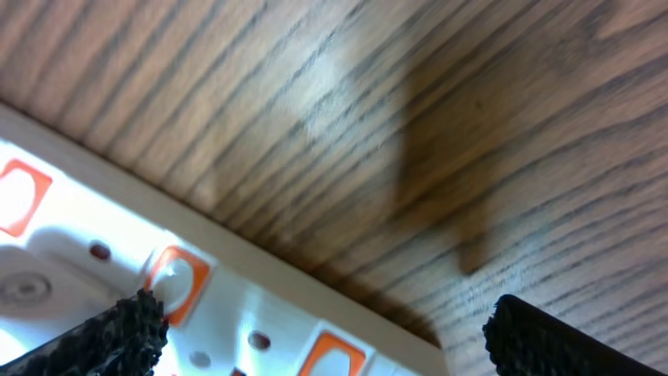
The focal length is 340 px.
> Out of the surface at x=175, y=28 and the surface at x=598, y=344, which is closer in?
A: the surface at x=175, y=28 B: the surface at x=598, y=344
B: the surface at x=598, y=344
